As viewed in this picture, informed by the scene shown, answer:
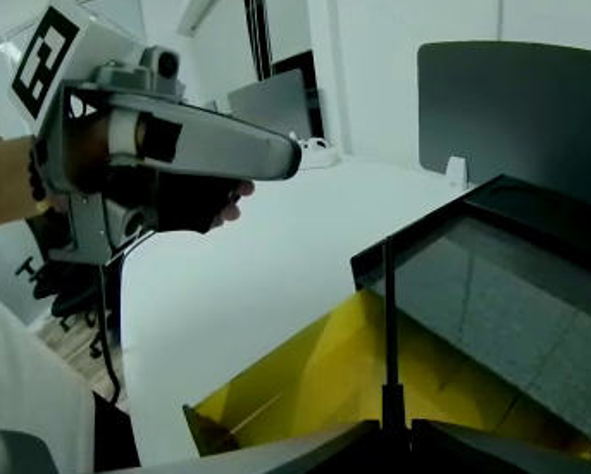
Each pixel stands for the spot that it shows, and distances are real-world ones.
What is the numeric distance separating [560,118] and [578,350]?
0.332 meters

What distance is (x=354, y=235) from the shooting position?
0.368 m

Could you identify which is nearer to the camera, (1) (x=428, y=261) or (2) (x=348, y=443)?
(2) (x=348, y=443)

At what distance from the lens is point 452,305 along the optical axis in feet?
0.478

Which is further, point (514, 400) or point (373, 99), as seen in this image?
point (373, 99)

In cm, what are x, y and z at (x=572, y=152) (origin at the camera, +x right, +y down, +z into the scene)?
(35.2, -14.4, 22.3)

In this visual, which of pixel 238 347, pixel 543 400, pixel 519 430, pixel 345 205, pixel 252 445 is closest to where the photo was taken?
pixel 543 400

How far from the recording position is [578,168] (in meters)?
0.221

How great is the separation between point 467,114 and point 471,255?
1.030 ft

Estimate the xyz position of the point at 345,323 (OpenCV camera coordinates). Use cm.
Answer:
(3.8, 7.0, 20.3)

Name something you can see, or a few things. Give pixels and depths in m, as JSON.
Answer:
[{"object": "drawer", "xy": [281, 386], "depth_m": 0.190}]

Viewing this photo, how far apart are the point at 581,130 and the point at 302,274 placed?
41.7 centimetres

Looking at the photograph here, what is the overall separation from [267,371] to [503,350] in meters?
0.162

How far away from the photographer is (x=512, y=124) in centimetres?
29.5

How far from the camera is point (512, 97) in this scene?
0.279 m

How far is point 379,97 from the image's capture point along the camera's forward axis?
646 mm

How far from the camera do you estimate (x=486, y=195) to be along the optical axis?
0.228 m

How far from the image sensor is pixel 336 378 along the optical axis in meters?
0.186
